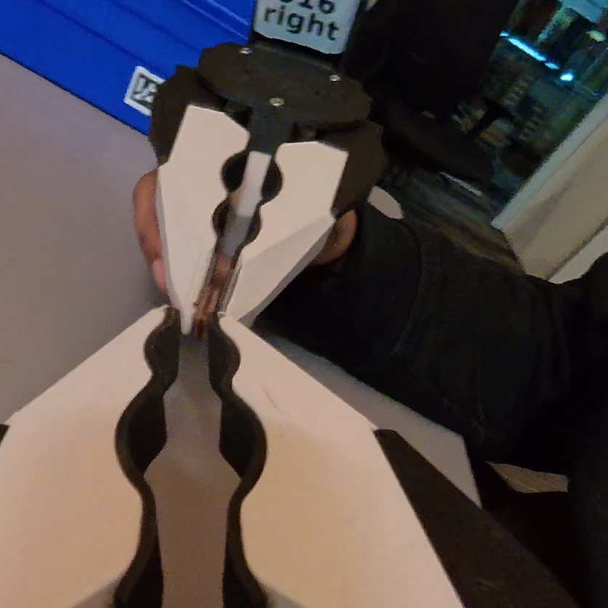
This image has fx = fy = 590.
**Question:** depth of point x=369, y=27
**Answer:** 2.615 m

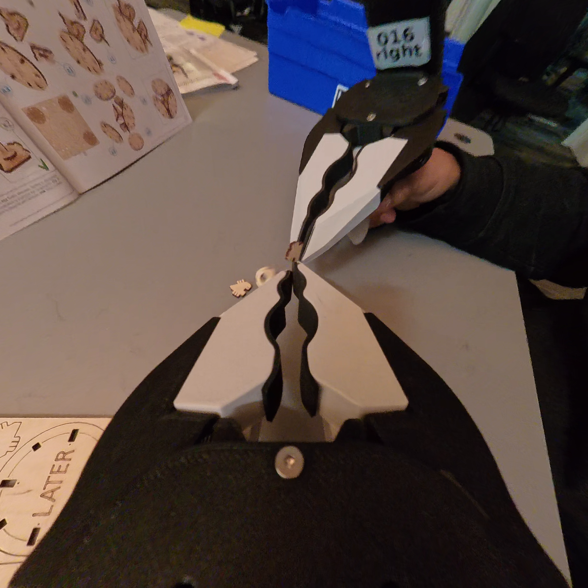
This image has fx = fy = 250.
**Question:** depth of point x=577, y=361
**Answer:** 0.210 m

